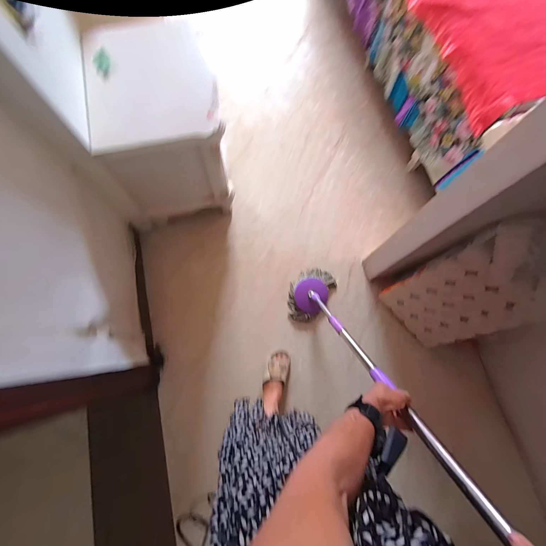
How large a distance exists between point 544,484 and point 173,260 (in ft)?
5.693

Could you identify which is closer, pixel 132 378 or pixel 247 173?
pixel 132 378

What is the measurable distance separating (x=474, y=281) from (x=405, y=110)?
88.6cm

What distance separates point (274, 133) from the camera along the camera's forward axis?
4.746ft

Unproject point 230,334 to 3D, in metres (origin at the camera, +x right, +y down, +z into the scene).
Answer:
(-0.187, 0.272, 1.180)

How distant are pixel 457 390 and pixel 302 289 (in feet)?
2.655

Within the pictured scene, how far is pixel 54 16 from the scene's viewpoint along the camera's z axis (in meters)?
0.758

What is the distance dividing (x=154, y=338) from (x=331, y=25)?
206.2 cm

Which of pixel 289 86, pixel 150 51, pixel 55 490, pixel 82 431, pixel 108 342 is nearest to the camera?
pixel 108 342

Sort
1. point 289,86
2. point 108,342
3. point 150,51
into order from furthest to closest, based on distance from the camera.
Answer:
point 289,86, point 150,51, point 108,342

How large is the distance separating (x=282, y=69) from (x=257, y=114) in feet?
1.374

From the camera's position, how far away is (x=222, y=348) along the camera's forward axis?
116.1 cm

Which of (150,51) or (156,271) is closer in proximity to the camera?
(150,51)

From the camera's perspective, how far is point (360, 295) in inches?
49.53

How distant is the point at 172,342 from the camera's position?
116.9 centimetres

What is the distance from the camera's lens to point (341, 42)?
163.9cm

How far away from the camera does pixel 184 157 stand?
927 mm

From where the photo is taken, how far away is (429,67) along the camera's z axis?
1124 mm

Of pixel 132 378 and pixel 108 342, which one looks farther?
pixel 132 378

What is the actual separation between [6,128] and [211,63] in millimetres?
1366

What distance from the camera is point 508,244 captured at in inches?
31.22

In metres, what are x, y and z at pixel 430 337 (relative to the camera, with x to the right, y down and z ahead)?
(0.651, 0.267, 1.120)

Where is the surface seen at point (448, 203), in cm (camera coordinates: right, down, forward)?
(48.0, -19.0, 74.9)
